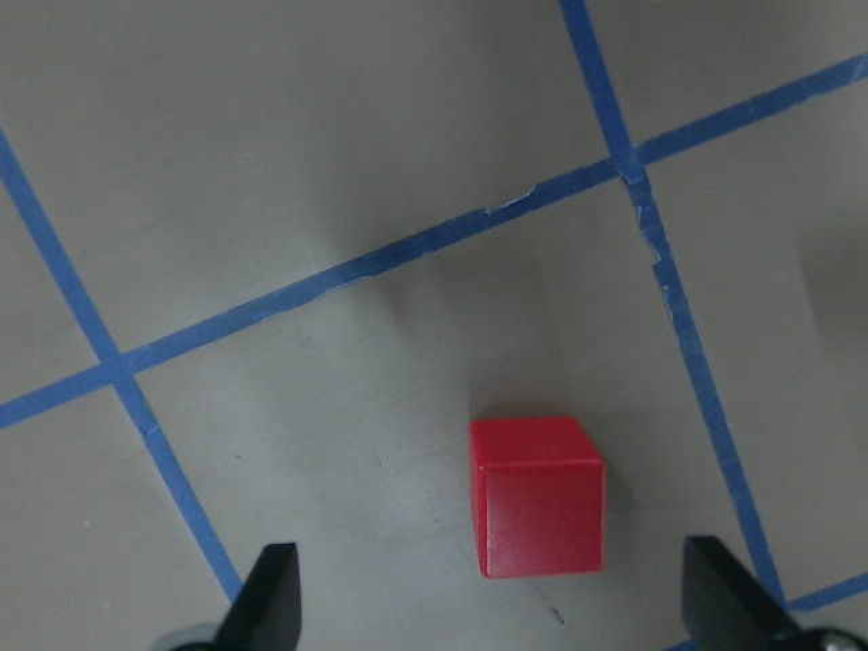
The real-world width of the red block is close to 0.045 m.
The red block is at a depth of 0.211 m.
